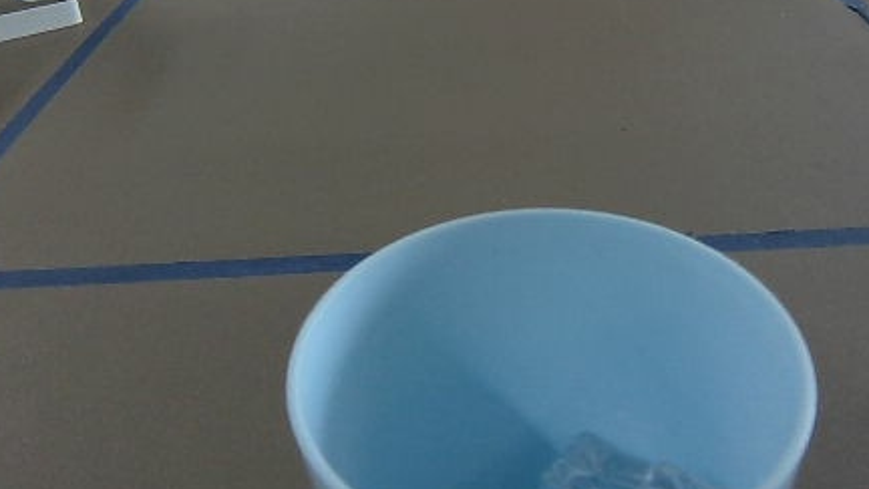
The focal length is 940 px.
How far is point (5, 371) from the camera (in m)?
0.269
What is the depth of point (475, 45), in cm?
46.8
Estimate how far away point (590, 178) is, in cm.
35.0
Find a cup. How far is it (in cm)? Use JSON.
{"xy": [495, 337], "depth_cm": 18.8}
